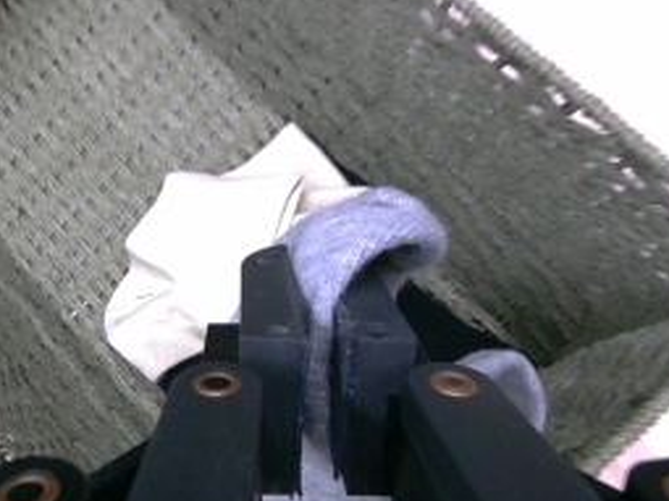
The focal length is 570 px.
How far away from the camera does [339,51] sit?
306mm

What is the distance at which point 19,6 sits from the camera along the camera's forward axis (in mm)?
334

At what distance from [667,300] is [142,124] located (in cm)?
26.8

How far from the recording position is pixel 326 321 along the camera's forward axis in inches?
3.61

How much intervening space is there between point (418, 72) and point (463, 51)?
38mm

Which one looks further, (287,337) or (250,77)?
(250,77)

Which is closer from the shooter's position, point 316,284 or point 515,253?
point 316,284

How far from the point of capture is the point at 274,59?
0.328m

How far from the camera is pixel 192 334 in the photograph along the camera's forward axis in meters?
0.272

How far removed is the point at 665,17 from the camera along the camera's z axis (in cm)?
33.3

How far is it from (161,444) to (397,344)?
0.115 feet

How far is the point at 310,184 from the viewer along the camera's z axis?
0.299 metres

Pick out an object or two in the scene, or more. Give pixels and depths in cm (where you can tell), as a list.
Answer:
- cream sock [203,253]: 27.3 cm
- grey sock [360,242]

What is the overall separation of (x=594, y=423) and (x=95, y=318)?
0.240m

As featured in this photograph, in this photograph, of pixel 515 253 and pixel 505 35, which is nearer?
pixel 505 35

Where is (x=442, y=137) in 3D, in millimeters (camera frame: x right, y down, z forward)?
(52, -56, 296)

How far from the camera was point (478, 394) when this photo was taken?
74 millimetres

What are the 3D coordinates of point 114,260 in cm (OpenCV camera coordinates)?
(-12.4, 0.6, 30.7)
